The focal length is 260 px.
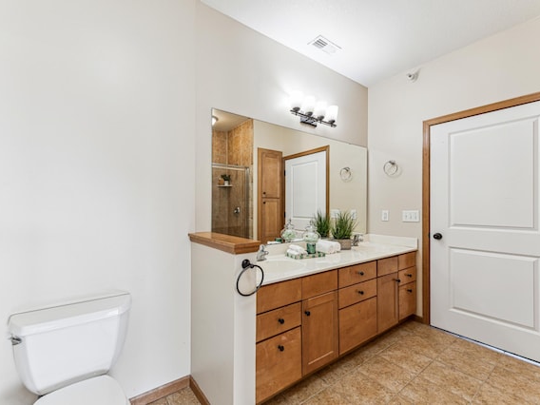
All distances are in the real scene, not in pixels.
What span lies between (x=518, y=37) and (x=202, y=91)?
8.40ft

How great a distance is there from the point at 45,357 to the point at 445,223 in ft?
9.95

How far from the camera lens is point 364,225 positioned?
302 centimetres

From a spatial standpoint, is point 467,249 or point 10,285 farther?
point 467,249

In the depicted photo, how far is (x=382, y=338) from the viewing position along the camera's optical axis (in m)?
2.34

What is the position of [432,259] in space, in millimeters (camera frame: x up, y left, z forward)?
(-563, -1614, 2573)

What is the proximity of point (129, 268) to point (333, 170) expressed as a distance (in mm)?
2046

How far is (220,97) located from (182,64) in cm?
32

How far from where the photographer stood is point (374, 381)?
1767 mm

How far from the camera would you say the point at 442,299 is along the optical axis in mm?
2503

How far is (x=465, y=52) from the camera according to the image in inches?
93.0

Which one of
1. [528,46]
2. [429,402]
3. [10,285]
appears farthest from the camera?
[528,46]

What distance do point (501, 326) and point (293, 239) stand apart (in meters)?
1.87

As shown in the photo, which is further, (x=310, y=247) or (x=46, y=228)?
(x=310, y=247)

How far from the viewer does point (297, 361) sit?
158 cm

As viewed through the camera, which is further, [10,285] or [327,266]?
[327,266]

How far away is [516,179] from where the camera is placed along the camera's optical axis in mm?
2100

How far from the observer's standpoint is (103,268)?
1.44 meters

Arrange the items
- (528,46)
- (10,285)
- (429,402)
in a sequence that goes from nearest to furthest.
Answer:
(10,285)
(429,402)
(528,46)

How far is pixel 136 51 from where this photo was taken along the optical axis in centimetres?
156

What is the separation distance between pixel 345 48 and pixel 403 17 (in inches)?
19.6

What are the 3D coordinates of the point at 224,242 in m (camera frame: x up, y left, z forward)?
(-0.21, 0.23, 1.32)

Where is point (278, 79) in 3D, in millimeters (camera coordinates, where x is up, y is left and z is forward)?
(1078, -70, 2254)
